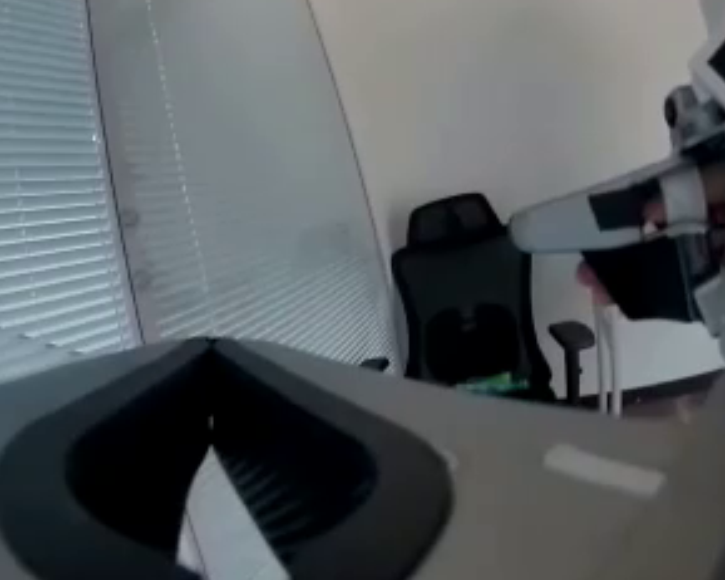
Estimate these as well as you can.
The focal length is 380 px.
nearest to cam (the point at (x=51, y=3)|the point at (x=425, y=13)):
the point at (x=51, y=3)
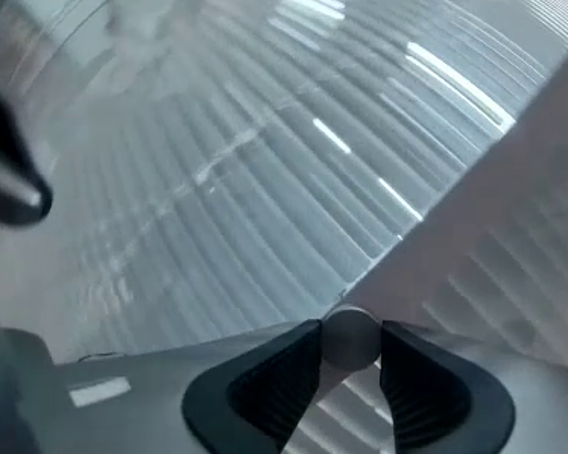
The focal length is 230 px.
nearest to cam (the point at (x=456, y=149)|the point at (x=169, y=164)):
the point at (x=456, y=149)
